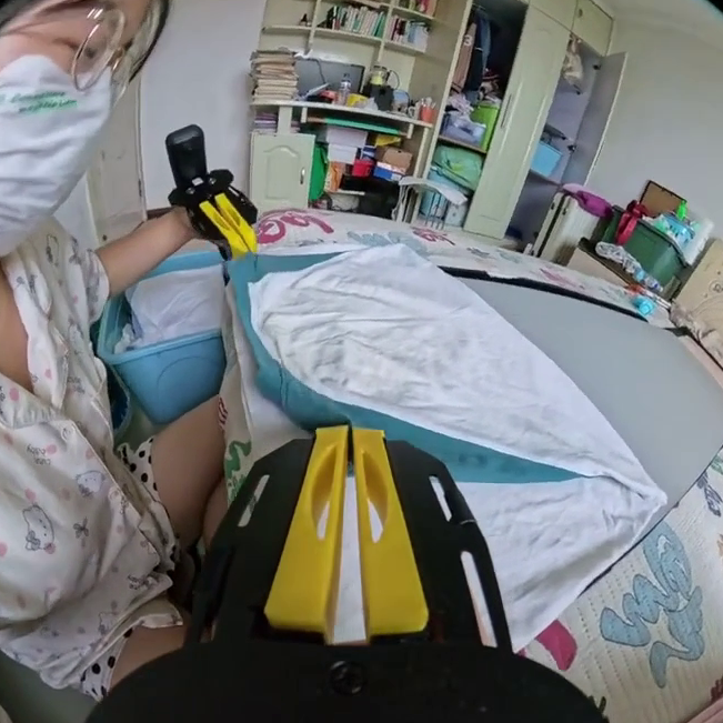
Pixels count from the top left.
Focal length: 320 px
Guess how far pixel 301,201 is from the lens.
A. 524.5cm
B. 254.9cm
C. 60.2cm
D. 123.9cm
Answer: B
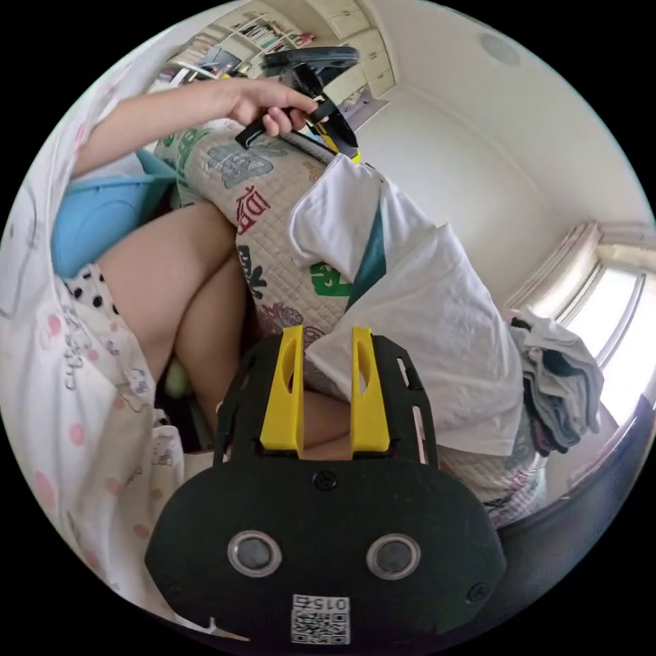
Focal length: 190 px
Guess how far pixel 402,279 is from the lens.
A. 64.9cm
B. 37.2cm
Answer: B
